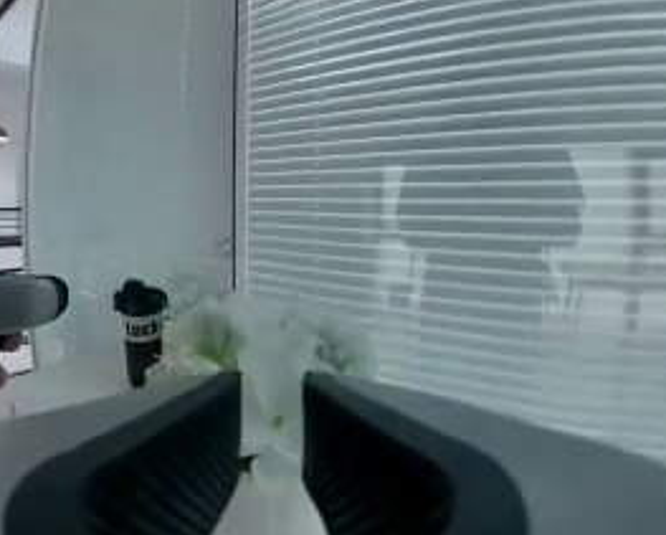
Comparing pixel 381,242 and pixel 624,262, the smaller distance from the camera belongs to pixel 624,262.
Measured from the camera, pixel 94,318 is 109.5 cm away.
The distance between the camera and pixel 355,211 comes out to 62.6 cm.
The distance from pixel 644,84 to pixel 295,183 is 56.2 cm.
From the viewpoint of this photo, pixel 196,8 is 72.1 cm away.
Pixel 624,262 and pixel 381,242 sit about 35.0 cm from each other.
Straight-line distance, pixel 355,211 to pixel 94,318: 95.1 cm.
